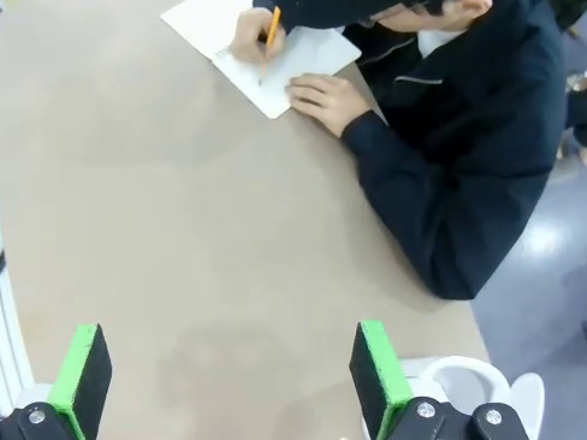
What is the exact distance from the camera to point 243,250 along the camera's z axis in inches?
22.29

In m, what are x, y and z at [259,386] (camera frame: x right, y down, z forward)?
(-0.041, 0.206, 0.515)

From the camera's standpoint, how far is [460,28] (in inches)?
19.92

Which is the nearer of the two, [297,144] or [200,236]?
[200,236]

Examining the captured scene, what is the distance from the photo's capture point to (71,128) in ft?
1.911

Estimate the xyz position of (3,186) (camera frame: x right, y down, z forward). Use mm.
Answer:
(-421, -51, 538)

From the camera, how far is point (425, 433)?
0.086 meters

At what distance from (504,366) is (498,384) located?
128.7 centimetres

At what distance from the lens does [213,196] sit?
583mm

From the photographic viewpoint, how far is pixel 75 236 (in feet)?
1.759

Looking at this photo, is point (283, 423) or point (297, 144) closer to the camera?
point (283, 423)

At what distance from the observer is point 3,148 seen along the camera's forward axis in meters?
0.555

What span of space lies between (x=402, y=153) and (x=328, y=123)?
113mm

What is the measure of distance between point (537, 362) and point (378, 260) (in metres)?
1.390

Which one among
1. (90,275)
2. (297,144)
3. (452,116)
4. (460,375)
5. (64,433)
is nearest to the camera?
(64,433)

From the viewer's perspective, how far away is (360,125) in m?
0.594

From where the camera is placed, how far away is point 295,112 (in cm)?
64.4

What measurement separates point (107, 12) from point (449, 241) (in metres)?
0.661

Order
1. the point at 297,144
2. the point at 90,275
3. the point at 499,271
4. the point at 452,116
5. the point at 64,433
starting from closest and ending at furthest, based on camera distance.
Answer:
1. the point at 64,433
2. the point at 90,275
3. the point at 452,116
4. the point at 297,144
5. the point at 499,271

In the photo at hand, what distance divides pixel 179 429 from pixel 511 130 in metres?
0.539

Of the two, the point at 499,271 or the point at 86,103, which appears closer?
the point at 86,103

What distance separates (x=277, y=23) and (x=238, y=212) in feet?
0.942

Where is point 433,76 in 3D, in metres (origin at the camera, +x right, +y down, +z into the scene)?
(0.201, -0.205, 0.583)
